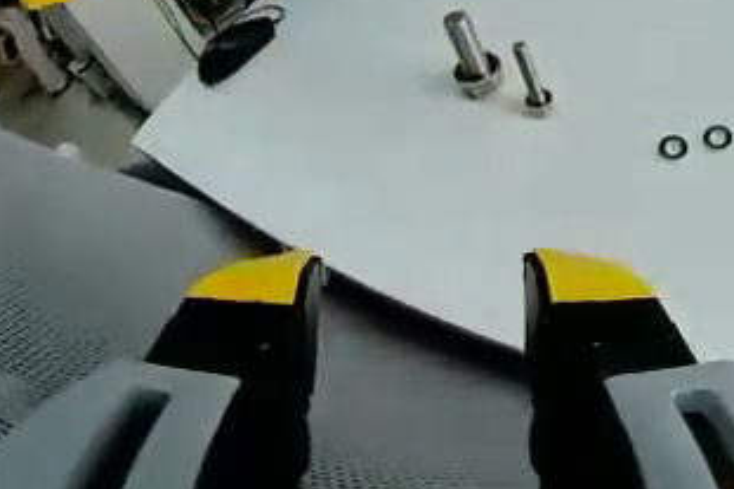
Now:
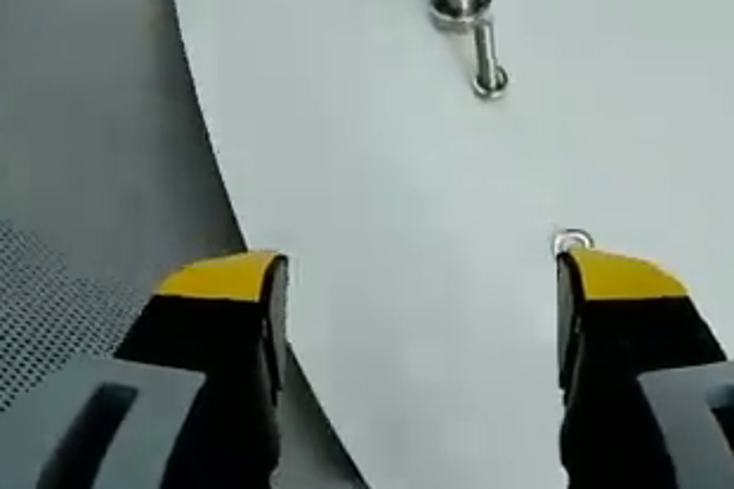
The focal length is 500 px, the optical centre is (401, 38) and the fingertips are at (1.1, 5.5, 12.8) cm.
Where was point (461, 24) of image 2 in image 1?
[488, 83]
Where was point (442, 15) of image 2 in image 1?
[470, 83]
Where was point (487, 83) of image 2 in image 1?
[538, 101]
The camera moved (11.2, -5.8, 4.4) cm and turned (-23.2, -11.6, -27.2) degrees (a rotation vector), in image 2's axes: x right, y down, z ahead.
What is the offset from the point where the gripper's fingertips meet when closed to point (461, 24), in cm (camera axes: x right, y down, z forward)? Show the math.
Match in image 1: (488, 83)
Lens distortion: small
With the camera's turn undone = (488, 83) rotated by (23.2, 11.6, 27.2) degrees = (616, -56)
Shift in x = 616 - 461 = 155 px
Pixels from centre = 616 - 401 = 215 px
Depth = (focal length * move right - pixels from centre * move ahead) / shift = (500 * 11.2 - 215 * 4.4) / 155 = (5600 - 946) / 155 = 4654 / 155 = 30.0 cm
Right of the camera = (x - centre x) * depth / focal length = (461 - 401) * 30.0 / 500 = 3.6 cm
Down from the camera = (y - centre y) * depth / focal length = (24 - 38) * 30.0 / 500 = -0.8 cm
Offset = (right, down, depth) - fingertips = (3.6, -0.8, 30.0) - (1.1, 5.5, 12.8) = (2.5, -6.3, 17.2) cm
If I closed now, would that point be between the fingertips? no
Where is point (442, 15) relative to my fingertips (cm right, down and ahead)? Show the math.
Match in image 1: (470, 83)
Lens distortion: small
With the camera's turn undone = (470, 83) rotated by (23.2, 11.6, 27.2) degrees = (598, -65)
Shift in x = 598 - 442 = 156 px
Pixels from centre = 598 - 401 = 197 px
Depth = (focal length * move right - pixels from centre * move ahead) / shift = (500 * 11.2 - 197 * 4.4) / 156 = (5600 - 866.8) / 156 = 4733.2 / 156 = 30.3 cm
Right of the camera = (x - centre x) * depth / focal length = (442 - 401) * 30.3 / 500 = 2.5 cm
Down from the camera = (y - centre y) * depth / focal length = (15 - 38) * 30.3 / 500 = -1.4 cm
Offset = (right, down, depth) - fingertips = (2.5, -1.4, 30.3) - (1.1, 5.5, 12.8) = (1.4, -6.9, 17.5) cm
If I closed now, would that point be between the fingertips? no
